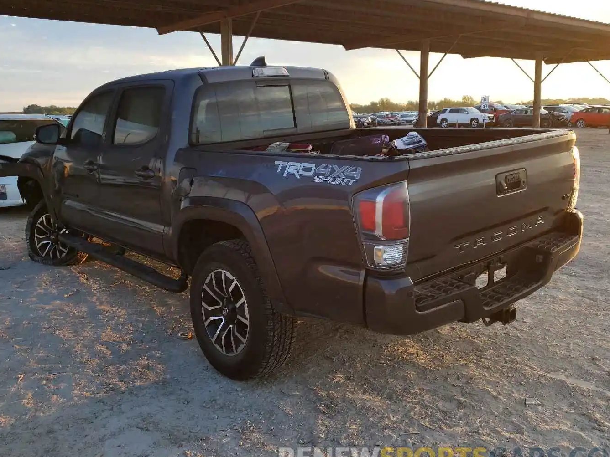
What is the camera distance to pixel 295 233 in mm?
2857

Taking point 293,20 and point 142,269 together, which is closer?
point 142,269

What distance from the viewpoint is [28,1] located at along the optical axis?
12.1 metres

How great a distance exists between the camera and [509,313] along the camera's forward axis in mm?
3228

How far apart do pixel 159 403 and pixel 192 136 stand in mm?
1806

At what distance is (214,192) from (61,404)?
5.27 feet

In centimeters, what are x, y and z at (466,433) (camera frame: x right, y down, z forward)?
(86, 110, 287)

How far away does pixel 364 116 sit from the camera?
4027cm

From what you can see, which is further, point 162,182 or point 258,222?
point 162,182

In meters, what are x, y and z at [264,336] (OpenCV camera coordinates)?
(-0.24, 0.65, 3.17)

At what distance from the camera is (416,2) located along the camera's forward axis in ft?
44.2

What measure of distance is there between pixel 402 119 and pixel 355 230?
117 ft

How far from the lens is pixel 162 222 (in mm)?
3908

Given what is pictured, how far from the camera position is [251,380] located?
3434mm

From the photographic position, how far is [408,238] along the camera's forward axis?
2580mm

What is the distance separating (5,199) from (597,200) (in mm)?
10204

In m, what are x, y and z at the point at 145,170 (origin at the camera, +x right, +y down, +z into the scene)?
(-1.22, -0.44, 3.97)

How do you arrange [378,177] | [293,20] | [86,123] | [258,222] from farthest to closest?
[293,20], [86,123], [258,222], [378,177]

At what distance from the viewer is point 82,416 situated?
3079 millimetres

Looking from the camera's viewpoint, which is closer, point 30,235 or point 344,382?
point 344,382

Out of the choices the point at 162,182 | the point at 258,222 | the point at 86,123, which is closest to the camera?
the point at 258,222

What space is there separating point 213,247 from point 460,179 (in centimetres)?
159

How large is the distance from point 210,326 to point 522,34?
20.6 meters
